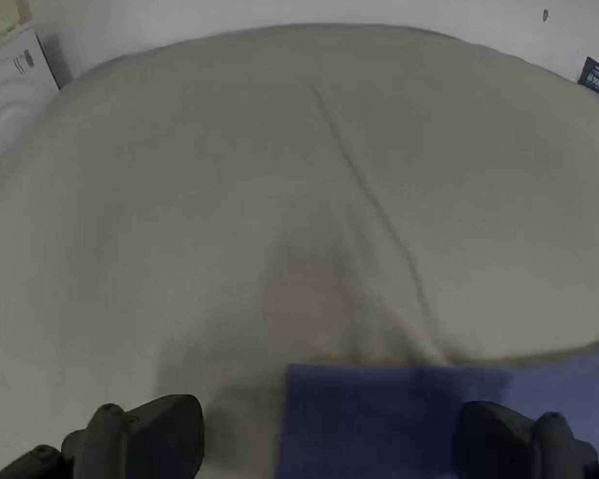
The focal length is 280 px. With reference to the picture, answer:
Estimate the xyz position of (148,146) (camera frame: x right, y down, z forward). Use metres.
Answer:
(-0.131, -0.083, 0.212)

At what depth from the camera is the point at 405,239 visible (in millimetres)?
131

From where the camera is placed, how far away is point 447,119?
20.8 cm

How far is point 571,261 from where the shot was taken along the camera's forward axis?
0.374 feet

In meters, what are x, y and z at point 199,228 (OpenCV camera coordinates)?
(-0.054, -0.007, 0.146)

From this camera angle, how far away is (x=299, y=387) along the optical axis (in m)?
0.096

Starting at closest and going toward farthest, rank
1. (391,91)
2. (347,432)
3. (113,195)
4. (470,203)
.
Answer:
(347,432) → (470,203) → (113,195) → (391,91)

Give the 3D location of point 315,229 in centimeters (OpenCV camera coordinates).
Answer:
(0.8, -0.5, 13.8)

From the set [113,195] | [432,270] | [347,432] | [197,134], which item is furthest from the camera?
[197,134]

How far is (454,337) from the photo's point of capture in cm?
9.8

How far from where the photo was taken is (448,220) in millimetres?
137

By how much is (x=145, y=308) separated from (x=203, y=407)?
57 mm

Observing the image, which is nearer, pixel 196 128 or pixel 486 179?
pixel 486 179

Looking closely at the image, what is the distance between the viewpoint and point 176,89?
0.303 metres

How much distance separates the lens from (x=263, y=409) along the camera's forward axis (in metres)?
0.092

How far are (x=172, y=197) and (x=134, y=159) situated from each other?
8.2 cm

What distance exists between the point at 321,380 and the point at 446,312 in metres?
0.061

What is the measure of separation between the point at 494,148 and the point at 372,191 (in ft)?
0.424

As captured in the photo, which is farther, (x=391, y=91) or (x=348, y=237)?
(x=391, y=91)

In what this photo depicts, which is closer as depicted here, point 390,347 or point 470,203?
point 390,347

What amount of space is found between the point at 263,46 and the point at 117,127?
0.281m

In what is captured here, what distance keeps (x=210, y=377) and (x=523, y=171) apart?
0.248 m

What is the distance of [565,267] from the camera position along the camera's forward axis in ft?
0.367
